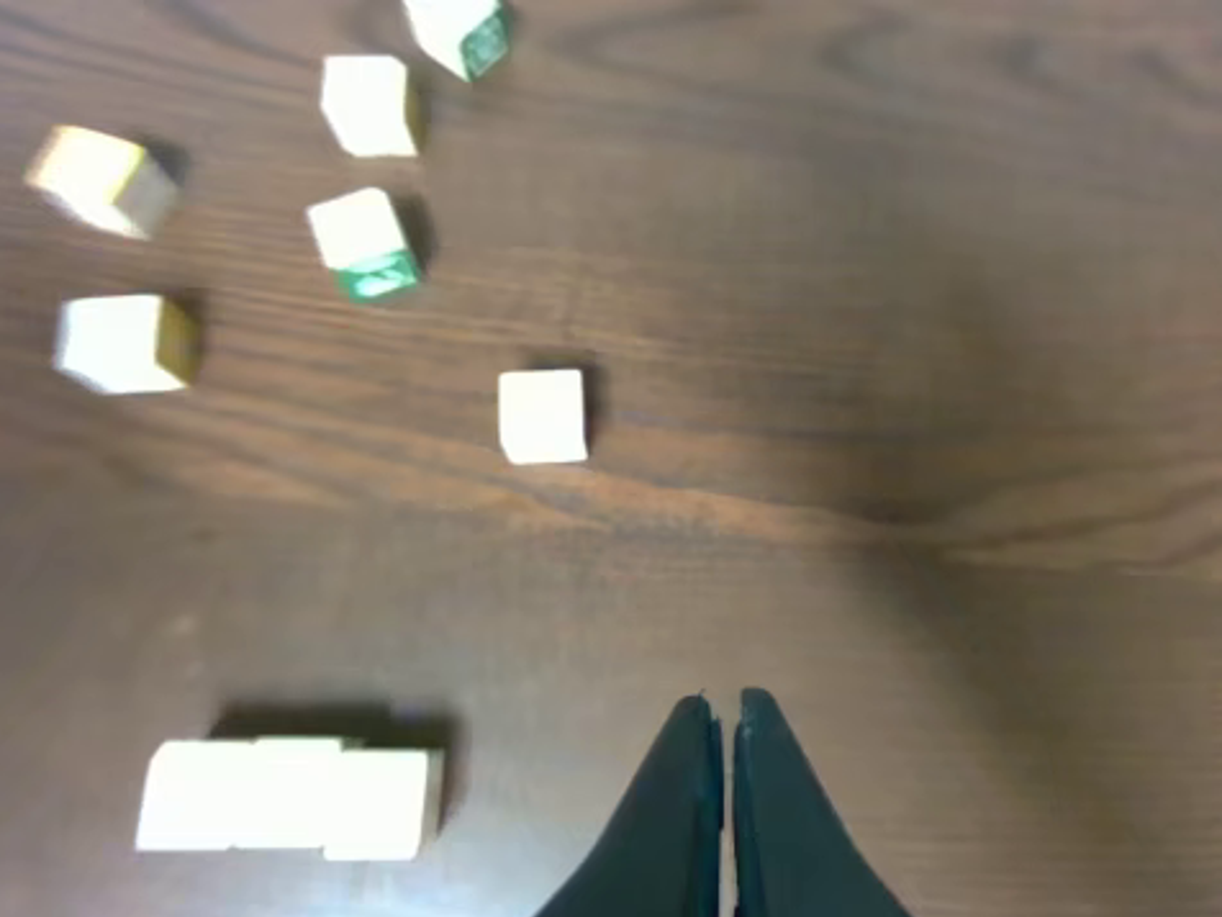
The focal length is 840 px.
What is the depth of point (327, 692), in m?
0.32
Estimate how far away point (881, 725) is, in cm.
32.6
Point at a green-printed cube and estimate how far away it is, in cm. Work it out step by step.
Pixel: (368, 255)
Endpoints: (348, 197), (381, 297)
Span in pixels = sqrt((381 - 348)**2 + (297 - 197)**2) = 105 px
Actual span ~ 4.2 cm
Depth = focal length * actual span / span in pixels = 840 * 4.2 / 105 = 33.6 cm
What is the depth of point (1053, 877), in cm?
31.4
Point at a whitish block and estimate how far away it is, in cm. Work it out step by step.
Pixel: (98, 178)
Endpoints: (80, 218), (128, 142)
Span in pixels = sqrt((128 - 80)**2 + (218 - 142)**2) = 90 px
Actual span ~ 3.8 cm
Depth = focal length * actual span / span in pixels = 840 * 3.8 / 90 = 35.5 cm
